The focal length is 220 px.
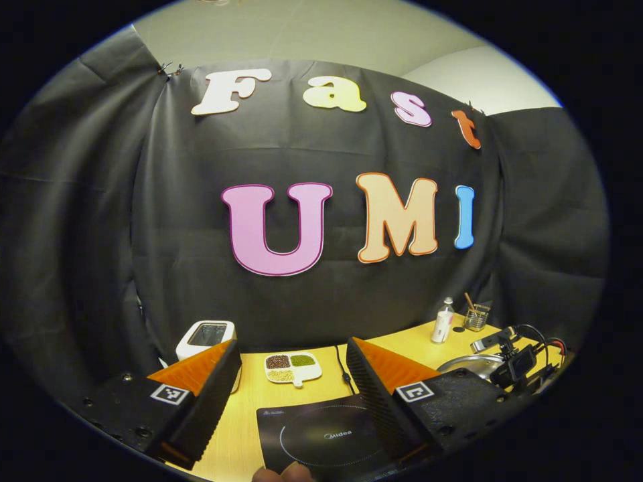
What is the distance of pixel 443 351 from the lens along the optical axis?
0.528 meters

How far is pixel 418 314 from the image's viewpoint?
2.394 feet

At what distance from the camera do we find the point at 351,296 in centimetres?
65.1

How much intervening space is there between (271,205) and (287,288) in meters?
0.275

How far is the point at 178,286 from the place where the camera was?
532mm

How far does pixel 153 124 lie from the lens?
1.540ft

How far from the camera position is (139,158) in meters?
0.463

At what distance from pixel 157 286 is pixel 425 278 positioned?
0.905 m

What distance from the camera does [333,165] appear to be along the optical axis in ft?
1.960

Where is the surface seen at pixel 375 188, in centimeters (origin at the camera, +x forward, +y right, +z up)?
(61.5, 16.6, 17.8)

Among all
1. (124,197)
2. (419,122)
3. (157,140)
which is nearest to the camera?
(124,197)

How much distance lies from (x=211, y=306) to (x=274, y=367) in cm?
28.2

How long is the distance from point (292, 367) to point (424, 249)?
1.961 ft

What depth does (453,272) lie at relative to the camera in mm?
745

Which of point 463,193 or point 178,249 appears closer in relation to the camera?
point 178,249

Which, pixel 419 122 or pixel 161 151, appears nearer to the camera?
pixel 161 151

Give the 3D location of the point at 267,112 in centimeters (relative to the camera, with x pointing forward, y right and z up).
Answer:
(54.9, -15.4, 46.8)

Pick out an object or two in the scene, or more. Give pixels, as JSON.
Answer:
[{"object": "induction cooktop", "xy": [328, 439]}]
